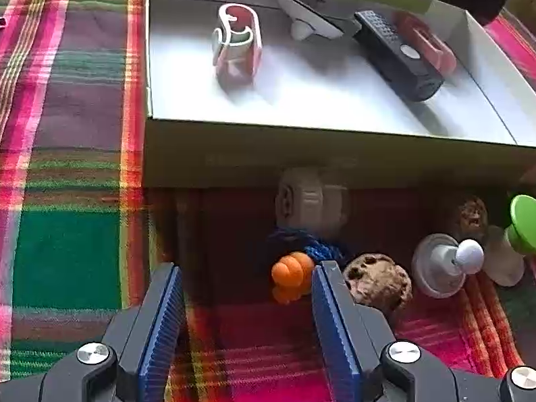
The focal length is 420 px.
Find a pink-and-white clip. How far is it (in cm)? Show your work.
Pixel: (238, 44)
Endpoints: (212, 41), (260, 41)
Size in the image = 260 - 212 = 48 px
True size ≈ 2.4 cm
Distance = focal length · true size / size in the image = 420 · 2.4 / 48 = 21.0 cm
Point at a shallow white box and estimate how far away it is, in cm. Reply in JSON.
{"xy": [314, 152], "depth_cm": 15.1}
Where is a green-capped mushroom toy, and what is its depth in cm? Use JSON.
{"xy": [532, 227], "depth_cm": 15.1}
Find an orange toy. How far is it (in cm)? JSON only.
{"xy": [292, 276], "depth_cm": 12.5}
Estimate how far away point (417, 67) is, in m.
0.219
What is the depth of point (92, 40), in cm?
19.8
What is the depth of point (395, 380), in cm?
7.2
